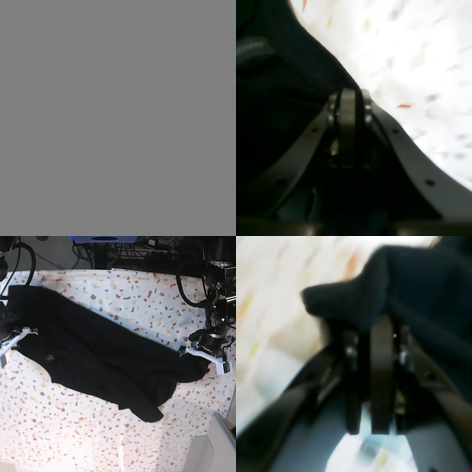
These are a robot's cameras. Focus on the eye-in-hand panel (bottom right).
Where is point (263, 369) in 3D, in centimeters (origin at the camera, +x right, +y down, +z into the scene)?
(-5.7, 1.0, 18.0)

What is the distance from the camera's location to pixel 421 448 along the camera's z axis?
87 millimetres

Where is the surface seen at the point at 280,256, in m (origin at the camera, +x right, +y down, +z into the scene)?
(-0.051, -0.069, 0.198)

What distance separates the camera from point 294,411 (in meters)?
0.07

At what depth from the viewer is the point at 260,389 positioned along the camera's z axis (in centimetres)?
17.7

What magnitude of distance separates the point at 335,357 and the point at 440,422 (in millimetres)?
42

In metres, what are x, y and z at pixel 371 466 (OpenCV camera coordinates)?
(0.011, 0.069, 0.171)

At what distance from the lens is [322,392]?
0.271ft

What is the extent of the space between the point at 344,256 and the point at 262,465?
174mm

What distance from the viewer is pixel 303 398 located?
3.03 inches

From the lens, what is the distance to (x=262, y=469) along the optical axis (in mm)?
55

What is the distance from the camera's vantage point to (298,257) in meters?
0.20

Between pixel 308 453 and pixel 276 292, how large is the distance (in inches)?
5.51

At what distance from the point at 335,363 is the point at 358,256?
13.2 centimetres

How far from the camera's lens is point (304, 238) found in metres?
0.20

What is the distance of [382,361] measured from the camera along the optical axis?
0.10 m

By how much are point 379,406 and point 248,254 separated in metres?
0.15

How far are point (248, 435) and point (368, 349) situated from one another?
53 mm
